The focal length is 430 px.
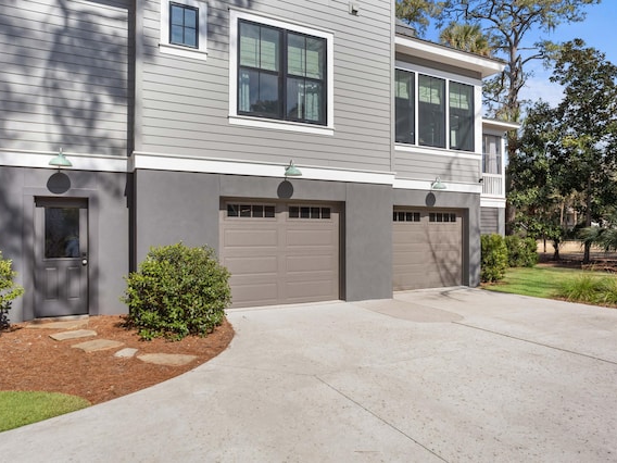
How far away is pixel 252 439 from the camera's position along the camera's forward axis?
3279 mm

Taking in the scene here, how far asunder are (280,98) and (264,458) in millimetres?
6986

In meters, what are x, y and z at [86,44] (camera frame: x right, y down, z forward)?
(-3.90, -3.30, 7.70)

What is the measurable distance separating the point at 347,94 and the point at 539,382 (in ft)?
22.0

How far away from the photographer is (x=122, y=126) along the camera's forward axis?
7.95 metres

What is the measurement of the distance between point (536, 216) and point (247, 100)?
626 inches

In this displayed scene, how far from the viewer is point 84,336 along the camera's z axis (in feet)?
20.6

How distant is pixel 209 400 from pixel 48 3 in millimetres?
7314

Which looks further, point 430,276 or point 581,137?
point 581,137

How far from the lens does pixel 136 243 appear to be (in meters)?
7.41

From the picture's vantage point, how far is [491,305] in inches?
351

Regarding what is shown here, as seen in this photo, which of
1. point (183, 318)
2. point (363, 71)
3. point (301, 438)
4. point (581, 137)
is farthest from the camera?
point (581, 137)

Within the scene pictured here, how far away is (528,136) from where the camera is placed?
19.6 meters

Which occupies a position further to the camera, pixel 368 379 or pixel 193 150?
pixel 193 150

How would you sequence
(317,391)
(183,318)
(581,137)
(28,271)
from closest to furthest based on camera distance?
(317,391) < (183,318) < (28,271) < (581,137)

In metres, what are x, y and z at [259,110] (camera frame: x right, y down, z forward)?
(-0.95, -2.35, 8.41)

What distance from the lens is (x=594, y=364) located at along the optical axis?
511 cm

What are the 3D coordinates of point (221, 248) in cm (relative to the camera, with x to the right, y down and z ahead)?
(-164, 32, 818)

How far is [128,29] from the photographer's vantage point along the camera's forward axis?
798cm

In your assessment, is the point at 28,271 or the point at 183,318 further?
the point at 28,271

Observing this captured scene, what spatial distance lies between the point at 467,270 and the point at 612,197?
11.6 metres

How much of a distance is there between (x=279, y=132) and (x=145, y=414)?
6012mm

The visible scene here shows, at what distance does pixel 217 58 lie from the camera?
7951mm
